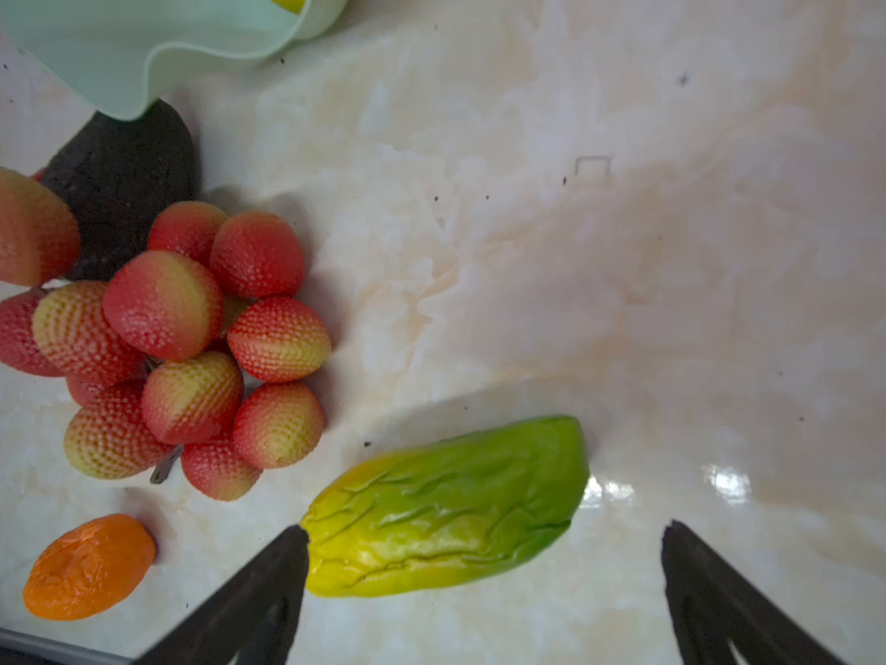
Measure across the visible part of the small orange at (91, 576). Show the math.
Actual size ≈ 4.7 cm
Opposite edges: (68, 532), (108, 608)
Size in pixels = √((108 − 68)² + (608 − 532)²) = 86 px
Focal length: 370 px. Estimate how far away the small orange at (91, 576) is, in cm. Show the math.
Depth = focal length × actual size ÷ size in pixels = 370 × 4.7 ÷ 86 = 20.2 cm
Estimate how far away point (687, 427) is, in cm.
14.2
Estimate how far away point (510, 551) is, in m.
0.127
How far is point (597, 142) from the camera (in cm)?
14.5
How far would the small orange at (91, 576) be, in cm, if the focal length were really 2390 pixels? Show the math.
Depth = focal length × actual size ÷ size in pixels = 2390 × 4.7 ÷ 86 = 130.6 cm
